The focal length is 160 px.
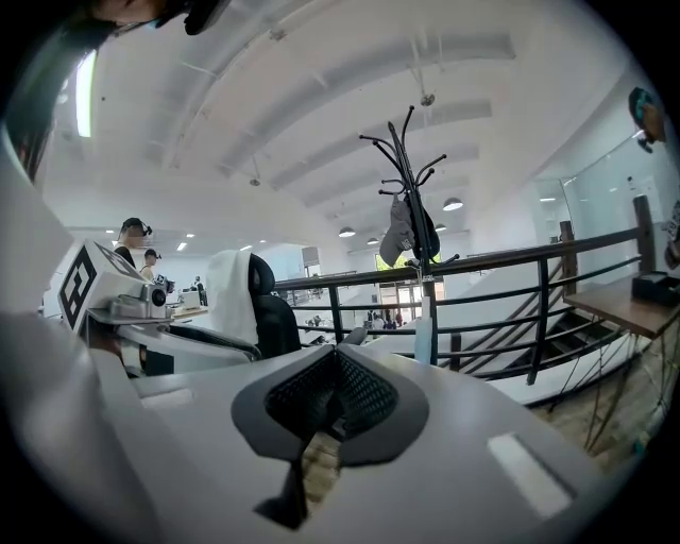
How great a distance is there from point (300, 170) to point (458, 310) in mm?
4336

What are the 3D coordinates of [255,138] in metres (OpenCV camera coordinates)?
(-1.532, -2.381, 2.272)

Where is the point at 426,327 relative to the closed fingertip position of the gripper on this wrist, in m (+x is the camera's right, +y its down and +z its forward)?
(0.329, 0.166, 0.428)

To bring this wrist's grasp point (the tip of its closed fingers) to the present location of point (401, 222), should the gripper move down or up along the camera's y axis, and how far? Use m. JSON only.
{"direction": "up", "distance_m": 0.227}

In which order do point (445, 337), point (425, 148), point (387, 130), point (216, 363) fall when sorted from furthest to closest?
point (425, 148) > point (387, 130) > point (445, 337) > point (216, 363)

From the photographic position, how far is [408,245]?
1.919 ft

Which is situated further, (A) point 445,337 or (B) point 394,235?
(A) point 445,337

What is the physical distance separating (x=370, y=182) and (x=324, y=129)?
2.17 meters

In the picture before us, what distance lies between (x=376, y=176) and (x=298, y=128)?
100.11 inches

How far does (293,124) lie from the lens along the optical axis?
2.20 metres

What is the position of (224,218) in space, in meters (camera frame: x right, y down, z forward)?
(-3.048, -1.342, 3.660)

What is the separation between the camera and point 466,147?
267.8cm

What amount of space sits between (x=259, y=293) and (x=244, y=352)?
15.68 inches

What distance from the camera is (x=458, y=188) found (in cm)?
400.6

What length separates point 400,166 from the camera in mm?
605

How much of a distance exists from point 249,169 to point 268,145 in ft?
2.57

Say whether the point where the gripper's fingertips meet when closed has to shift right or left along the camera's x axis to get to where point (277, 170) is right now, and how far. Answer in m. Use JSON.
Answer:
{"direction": "left", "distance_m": 1.457}

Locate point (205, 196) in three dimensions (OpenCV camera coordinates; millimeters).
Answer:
(-3334, -1815, 3132)

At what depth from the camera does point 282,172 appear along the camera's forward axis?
3.46m

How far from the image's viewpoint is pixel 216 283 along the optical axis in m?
0.41

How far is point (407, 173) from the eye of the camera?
23.36 inches

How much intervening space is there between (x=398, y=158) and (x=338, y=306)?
99.0 cm

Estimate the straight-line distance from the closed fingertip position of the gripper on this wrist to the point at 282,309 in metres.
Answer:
0.36

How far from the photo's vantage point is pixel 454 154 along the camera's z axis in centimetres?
299.0

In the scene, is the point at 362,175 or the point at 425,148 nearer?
the point at 425,148

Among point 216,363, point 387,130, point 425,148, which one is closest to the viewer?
point 216,363

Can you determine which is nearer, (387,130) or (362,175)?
(387,130)
